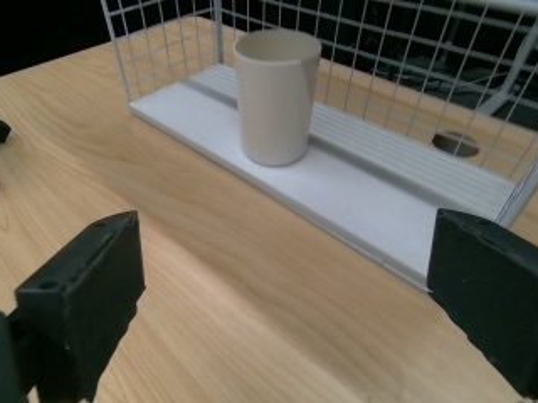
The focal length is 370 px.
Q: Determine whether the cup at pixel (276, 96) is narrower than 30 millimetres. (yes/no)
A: no
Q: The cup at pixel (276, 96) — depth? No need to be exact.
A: 29 centimetres
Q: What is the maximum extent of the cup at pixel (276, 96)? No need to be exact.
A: 12 centimetres
